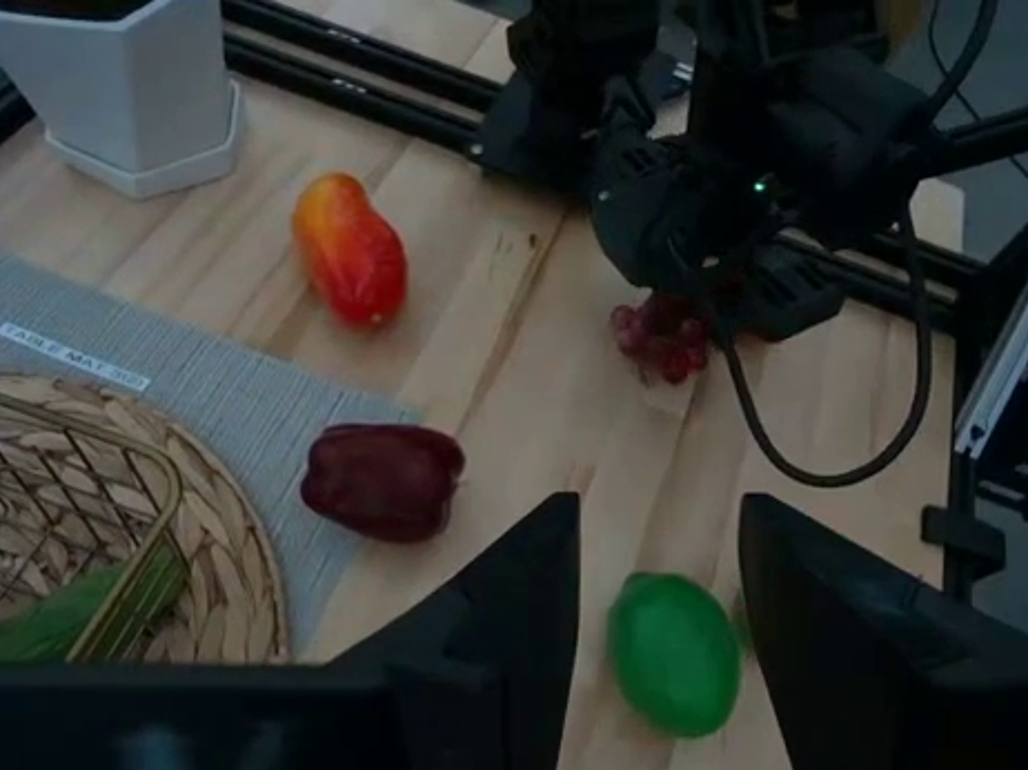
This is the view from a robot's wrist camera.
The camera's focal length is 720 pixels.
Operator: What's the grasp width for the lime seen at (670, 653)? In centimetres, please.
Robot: 7.0 cm
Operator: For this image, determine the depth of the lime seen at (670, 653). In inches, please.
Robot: 14.5 in
